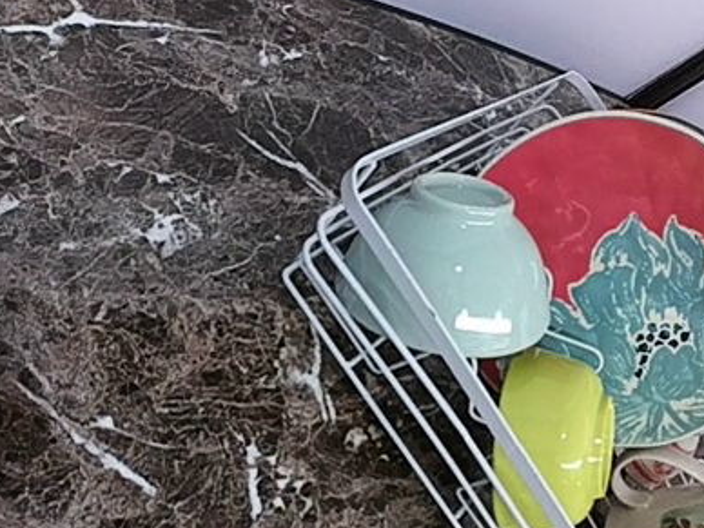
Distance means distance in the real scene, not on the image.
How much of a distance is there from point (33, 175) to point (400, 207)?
0.642 ft

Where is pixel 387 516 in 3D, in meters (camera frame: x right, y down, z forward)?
(0.021, 0.145, 0.339)

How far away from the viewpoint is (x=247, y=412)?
31.9 cm

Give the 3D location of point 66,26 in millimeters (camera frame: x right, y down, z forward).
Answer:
(-181, -155, 352)

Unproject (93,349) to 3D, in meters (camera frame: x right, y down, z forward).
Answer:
(-0.127, 0.040, 0.286)

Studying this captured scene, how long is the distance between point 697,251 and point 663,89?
64.2 centimetres

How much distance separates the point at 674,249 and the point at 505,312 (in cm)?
12.4

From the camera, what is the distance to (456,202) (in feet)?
0.98

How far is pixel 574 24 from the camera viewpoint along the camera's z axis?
27.09 inches

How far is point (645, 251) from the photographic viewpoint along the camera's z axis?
0.34 metres

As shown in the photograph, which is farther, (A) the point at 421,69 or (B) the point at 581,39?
(B) the point at 581,39

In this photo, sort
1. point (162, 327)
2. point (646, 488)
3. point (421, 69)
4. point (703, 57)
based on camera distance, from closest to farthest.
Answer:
1. point (162, 327)
2. point (646, 488)
3. point (421, 69)
4. point (703, 57)

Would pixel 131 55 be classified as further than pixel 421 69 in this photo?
No

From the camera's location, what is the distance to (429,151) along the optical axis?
49.6 cm

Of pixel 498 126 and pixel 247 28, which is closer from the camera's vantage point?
pixel 247 28

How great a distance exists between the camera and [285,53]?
0.45 metres

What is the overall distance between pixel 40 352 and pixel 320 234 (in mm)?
153

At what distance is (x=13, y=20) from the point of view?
331 mm

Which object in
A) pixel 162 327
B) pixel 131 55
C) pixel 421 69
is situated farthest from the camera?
pixel 421 69

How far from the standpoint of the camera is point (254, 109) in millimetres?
410

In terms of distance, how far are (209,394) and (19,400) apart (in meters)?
0.10

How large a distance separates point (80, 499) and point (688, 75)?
3.018 ft

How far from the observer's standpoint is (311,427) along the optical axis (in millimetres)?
336
